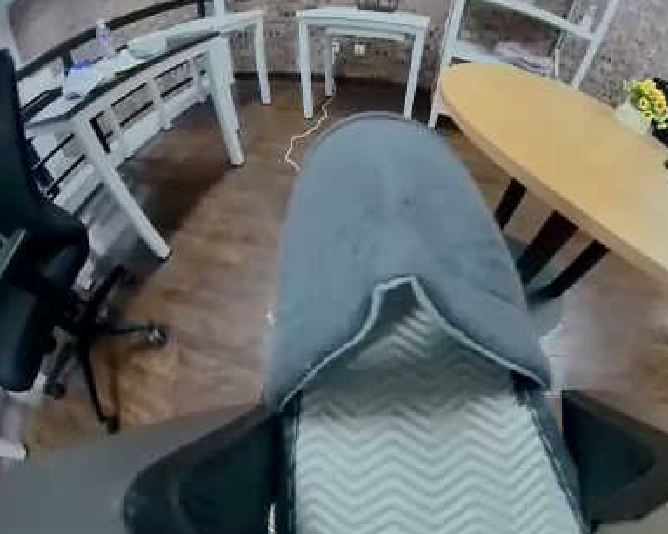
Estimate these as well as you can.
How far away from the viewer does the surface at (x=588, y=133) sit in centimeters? about 45.5 cm
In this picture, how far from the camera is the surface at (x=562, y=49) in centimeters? about 139.9 cm
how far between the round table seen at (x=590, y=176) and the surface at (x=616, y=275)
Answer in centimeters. about 158.7 cm
